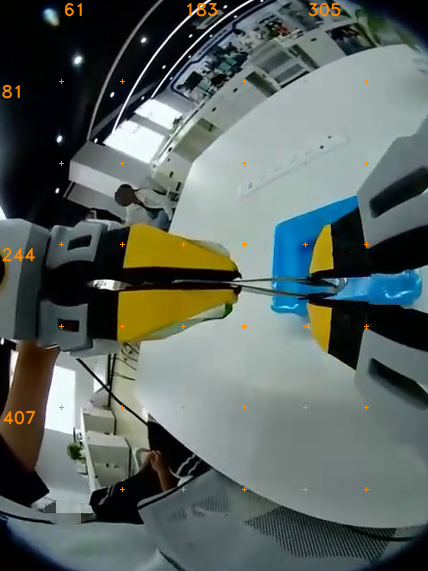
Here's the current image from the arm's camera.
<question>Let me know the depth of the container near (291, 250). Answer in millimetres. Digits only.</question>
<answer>269</answer>
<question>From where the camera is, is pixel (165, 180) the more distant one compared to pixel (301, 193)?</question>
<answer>yep</answer>
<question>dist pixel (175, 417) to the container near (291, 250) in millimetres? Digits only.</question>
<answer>420</answer>
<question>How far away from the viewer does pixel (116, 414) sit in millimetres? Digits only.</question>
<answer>3162</answer>
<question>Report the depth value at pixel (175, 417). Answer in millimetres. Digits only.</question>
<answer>393</answer>
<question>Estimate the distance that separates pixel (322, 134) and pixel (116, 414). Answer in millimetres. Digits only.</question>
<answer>4621</answer>
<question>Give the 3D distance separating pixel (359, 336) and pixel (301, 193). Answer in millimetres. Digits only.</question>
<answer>326</answer>
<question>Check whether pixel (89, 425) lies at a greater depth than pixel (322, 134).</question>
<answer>yep</answer>
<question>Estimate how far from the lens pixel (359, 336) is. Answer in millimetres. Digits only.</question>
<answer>59</answer>
